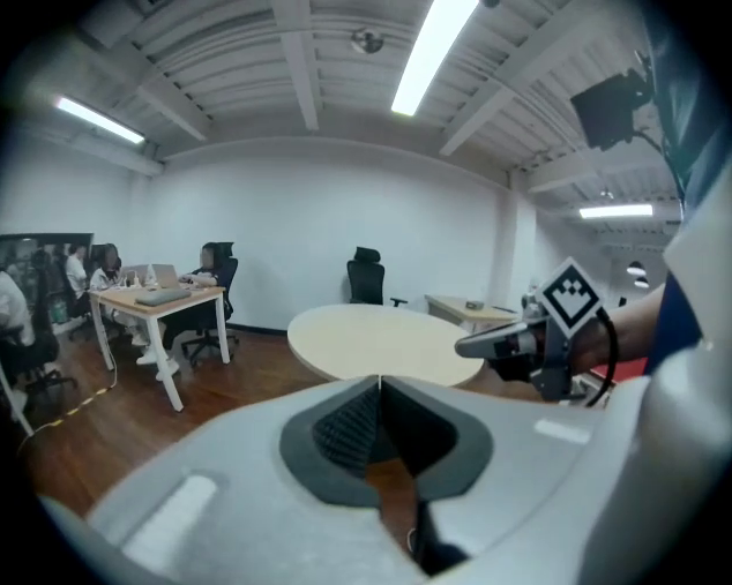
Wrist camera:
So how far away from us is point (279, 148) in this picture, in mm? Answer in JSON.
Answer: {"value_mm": 1503}
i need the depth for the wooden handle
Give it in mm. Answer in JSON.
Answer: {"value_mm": null}
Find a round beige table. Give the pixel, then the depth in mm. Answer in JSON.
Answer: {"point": [376, 339], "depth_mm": 685}
